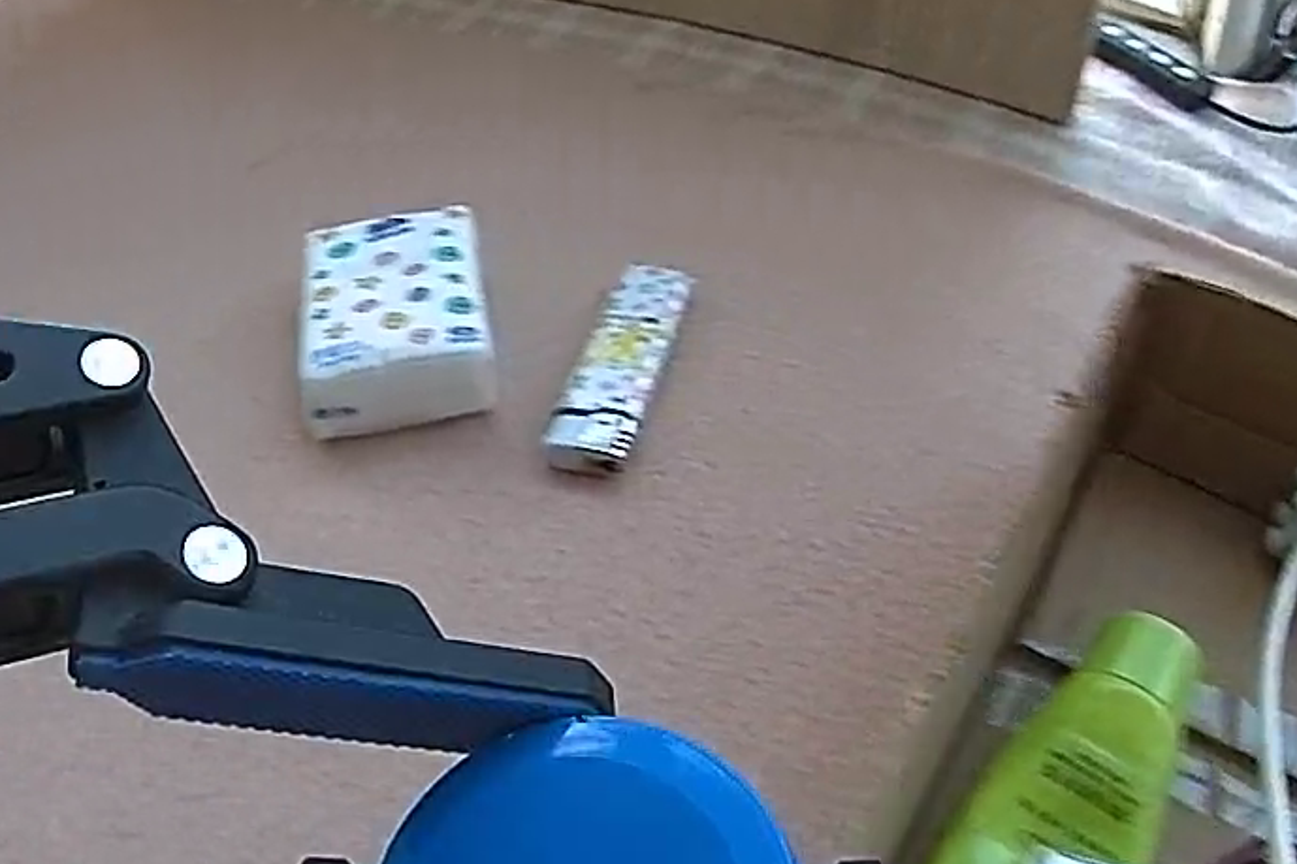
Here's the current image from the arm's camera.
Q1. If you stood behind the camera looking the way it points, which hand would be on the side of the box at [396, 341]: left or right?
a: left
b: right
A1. a

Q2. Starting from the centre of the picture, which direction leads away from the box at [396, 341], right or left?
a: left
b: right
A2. b

